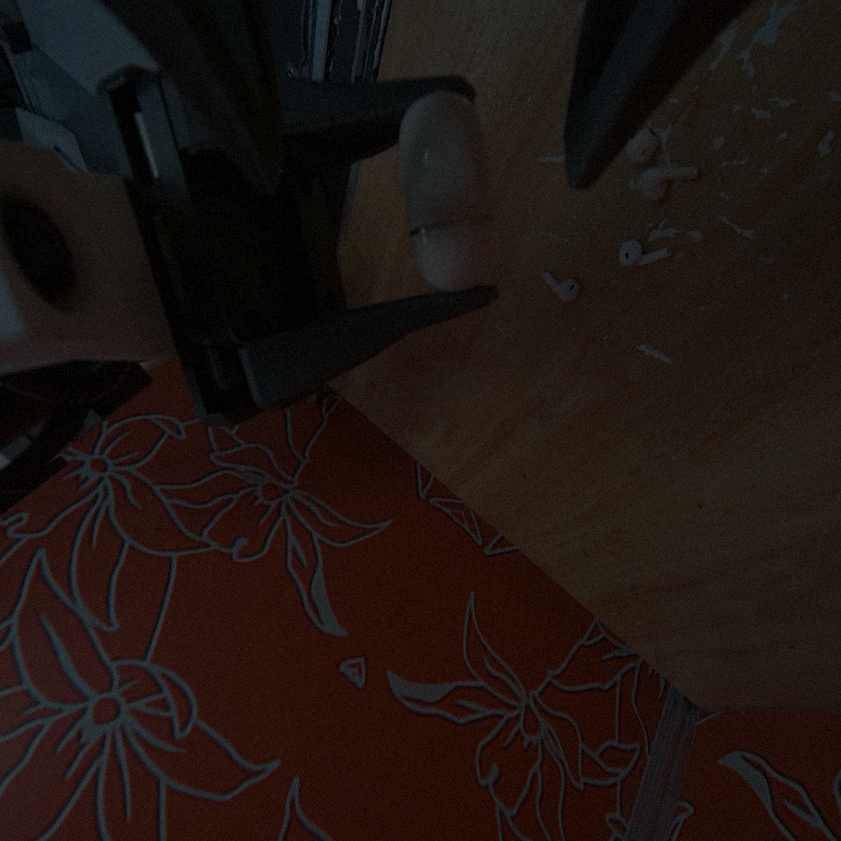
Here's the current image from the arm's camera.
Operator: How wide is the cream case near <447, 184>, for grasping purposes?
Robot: 22 mm
